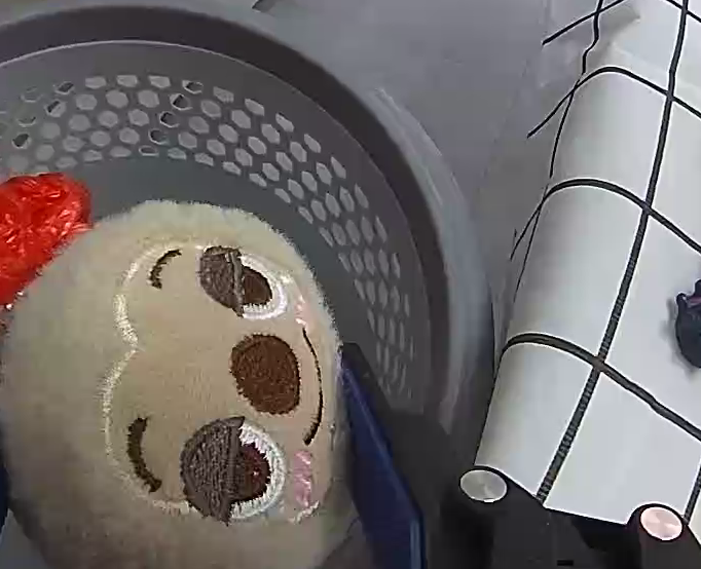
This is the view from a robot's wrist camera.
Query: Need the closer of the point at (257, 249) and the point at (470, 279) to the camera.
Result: point at (257, 249)
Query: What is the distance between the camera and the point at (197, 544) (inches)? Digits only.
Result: 3.2
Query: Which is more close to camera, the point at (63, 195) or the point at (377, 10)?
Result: point at (63, 195)
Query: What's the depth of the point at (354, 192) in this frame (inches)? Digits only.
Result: 9.0
